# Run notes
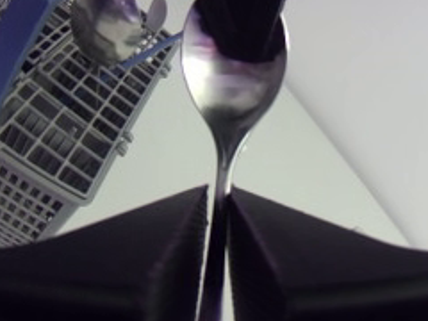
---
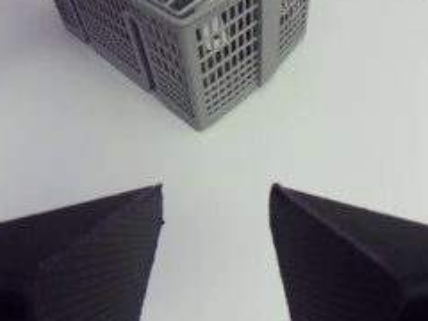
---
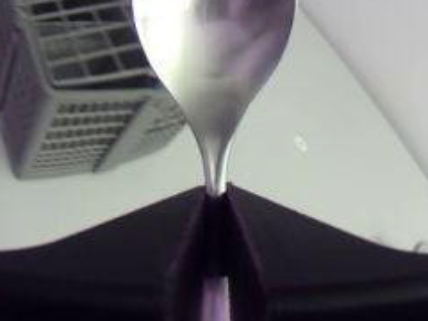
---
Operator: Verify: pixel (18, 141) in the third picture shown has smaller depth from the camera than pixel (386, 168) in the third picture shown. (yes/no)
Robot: Yes
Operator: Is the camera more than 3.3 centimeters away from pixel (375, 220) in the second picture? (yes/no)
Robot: Yes
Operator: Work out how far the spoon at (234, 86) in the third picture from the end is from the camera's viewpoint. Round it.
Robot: The depth is 10 centimeters.
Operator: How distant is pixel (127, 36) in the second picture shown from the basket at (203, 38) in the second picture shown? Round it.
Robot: Estimated: 8 centimeters.
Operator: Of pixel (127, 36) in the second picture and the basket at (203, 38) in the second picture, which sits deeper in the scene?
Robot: Pixel (127, 36) in the second picture sits farther back.
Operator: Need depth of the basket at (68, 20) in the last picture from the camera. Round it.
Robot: About 22 centimeters from the camera.
